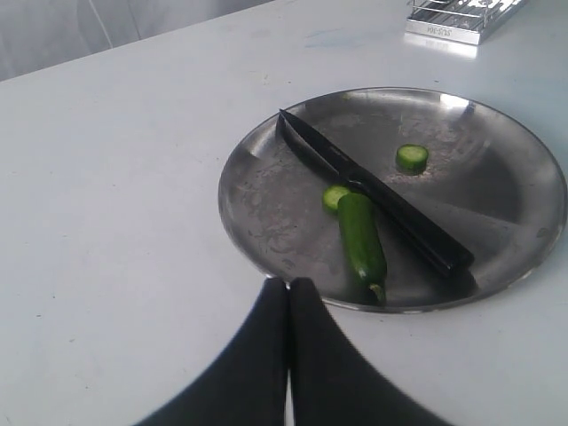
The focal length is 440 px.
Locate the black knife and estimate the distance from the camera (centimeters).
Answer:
(373, 190), 32.0 centimeters

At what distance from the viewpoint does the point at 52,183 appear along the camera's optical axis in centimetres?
39.6

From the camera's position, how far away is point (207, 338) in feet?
0.844

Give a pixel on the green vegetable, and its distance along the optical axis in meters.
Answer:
[363,238], 0.279 meters

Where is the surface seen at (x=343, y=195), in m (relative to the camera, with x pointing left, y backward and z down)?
(-0.045, -0.324, 0.002)

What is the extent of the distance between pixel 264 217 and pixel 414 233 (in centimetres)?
10.7

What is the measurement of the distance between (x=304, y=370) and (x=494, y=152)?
1.071 ft

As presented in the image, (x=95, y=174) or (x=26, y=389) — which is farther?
(x=95, y=174)

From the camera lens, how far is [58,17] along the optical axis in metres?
0.630

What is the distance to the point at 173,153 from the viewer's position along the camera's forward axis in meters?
0.411

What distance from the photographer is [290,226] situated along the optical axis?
316 mm

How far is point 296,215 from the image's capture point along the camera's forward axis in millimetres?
324

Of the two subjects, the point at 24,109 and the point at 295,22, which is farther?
the point at 295,22

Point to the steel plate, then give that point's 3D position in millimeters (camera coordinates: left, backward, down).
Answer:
[497, 223], at (-144, -296, 20)

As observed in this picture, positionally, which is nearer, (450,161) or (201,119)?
(450,161)

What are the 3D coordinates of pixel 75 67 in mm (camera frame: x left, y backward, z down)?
(290, -619, -176)

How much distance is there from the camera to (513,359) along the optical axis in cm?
22.9

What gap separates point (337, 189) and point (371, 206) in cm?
3.3

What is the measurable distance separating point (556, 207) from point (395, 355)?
15.6cm

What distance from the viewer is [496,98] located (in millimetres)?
425
